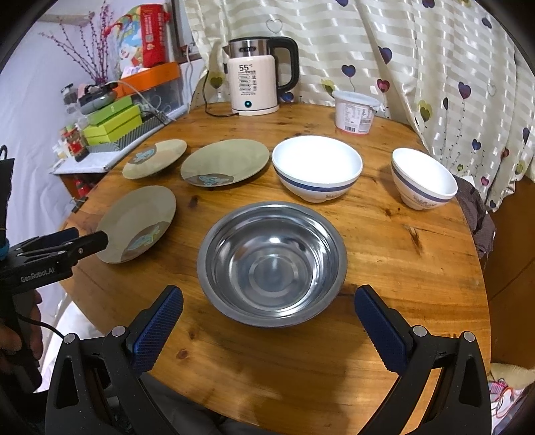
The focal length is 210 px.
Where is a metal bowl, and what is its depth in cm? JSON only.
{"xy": [273, 263], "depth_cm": 20.9}
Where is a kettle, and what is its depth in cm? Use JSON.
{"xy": [256, 84], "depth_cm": 45.6}
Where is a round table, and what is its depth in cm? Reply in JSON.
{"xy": [385, 254], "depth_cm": 20.8}
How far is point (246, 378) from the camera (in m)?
0.138
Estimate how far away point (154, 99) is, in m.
0.595
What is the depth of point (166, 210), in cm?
26.4
